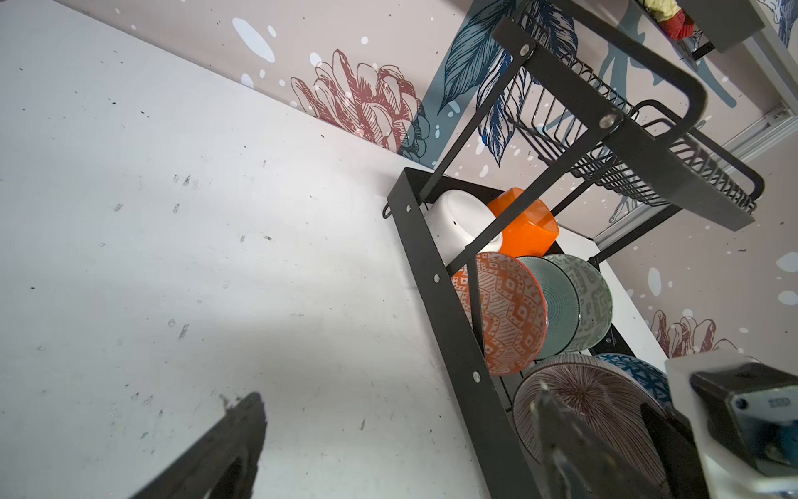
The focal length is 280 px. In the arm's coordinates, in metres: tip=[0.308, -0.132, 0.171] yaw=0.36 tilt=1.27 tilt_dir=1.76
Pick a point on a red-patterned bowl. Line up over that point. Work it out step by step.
Red-patterned bowl: at (511, 295)
Spot straight below the gripper: (287, 472)
Error right in the image ≈ 0.177 m
Error up in the image ≈ 0.138 m
Image right, in the arm's axes = (cos(yaw), sin(yaw)) = (cos(0.36), sin(0.36)) = (0.936, 0.352)
Image up, in the arm's axes = (-sin(yaw), cos(yaw)) = (-0.352, 0.936)
Move = error right * image right + error up * image up = 0.177 * (0.936, 0.352) + 0.138 * (-0.352, 0.936) = (0.117, 0.191) m
New position = tip + move = (0.308, -0.132) + (0.117, 0.191) = (0.425, 0.059) m
Length of the move = sqrt(0.117^2 + 0.191^2) = 0.224 m
Lined up before moving (within 0.02 m)? 0.224 >= 0.02, so no
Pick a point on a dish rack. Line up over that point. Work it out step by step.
Dish rack: at (638, 149)
Spot straight below the gripper: (287, 472)
Error right in the image ≈ 0.119 m
Error up in the image ≈ 0.123 m
Image right, in the arm's axes = (cos(yaw), sin(yaw)) = (cos(0.36), sin(0.36)) = (0.936, 0.352)
Image up, in the arm's axes = (-sin(yaw), cos(yaw)) = (-0.352, 0.936)
Move = error right * image right + error up * image up = 0.119 * (0.936, 0.352) + 0.123 * (-0.352, 0.936) = (0.068, 0.157) m
New position = tip + move = (0.308, -0.132) + (0.068, 0.157) = (0.376, 0.025) m
Length of the move = sqrt(0.068^2 + 0.157^2) = 0.171 m
Lined up before moving (within 0.02 m)? 0.171 >= 0.02, so no
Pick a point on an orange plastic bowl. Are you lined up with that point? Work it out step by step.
Orange plastic bowl: at (530, 234)
Spot straight below the gripper: (287, 472)
Error right in the image ≈ 0.237 m
Error up in the image ≈ 0.239 m
Image right, in the arm's axes = (cos(yaw), sin(yaw)) = (cos(0.36), sin(0.36)) = (0.936, 0.352)
Image up, in the arm's axes = (-sin(yaw), cos(yaw)) = (-0.352, 0.936)
Move = error right * image right + error up * image up = 0.237 * (0.936, 0.352) + 0.239 * (-0.352, 0.936) = (0.138, 0.307) m
New position = tip + move = (0.308, -0.132) + (0.138, 0.307) = (0.446, 0.175) m
Length of the move = sqrt(0.138^2 + 0.307^2) = 0.337 m
Lined up (within 0.02 m)? 0.337 >= 0.02, so no
